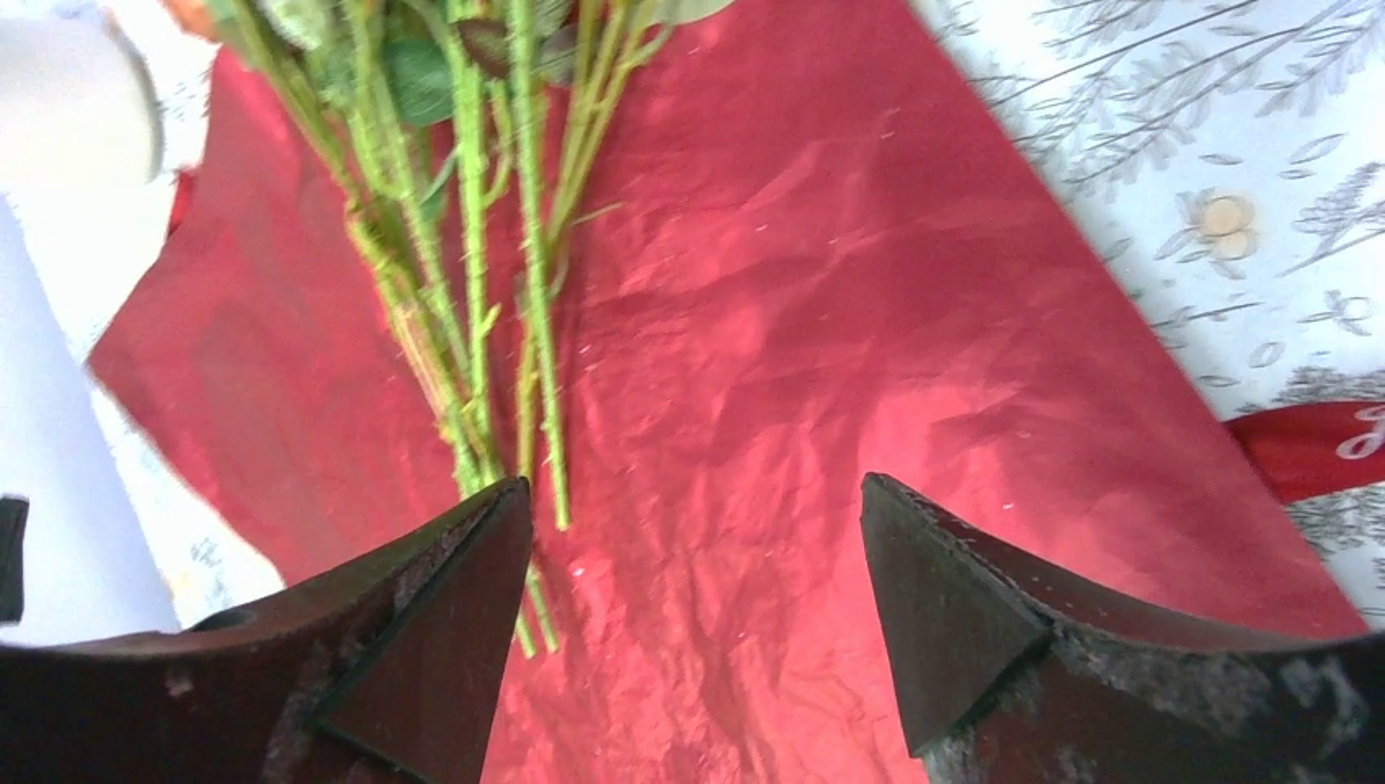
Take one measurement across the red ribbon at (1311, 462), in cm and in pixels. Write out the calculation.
True span ≈ 2.3 cm
Edge pixels: (1302, 403), (1317, 495)
Span in the image = sqrt((1317 - 1302)^2 + (495 - 403)^2) = 93 px
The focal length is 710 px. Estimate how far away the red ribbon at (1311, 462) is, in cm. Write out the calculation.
Distance = focal length * true span / span in the image = 710 * 2.3 / 93 = 17.6 cm
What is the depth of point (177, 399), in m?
0.472
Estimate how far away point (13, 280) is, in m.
0.644
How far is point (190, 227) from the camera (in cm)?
42.4
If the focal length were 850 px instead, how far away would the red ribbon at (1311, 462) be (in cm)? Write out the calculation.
Distance = focal length * true span / span in the image = 850 * 2.3 / 93 = 21.0 cm
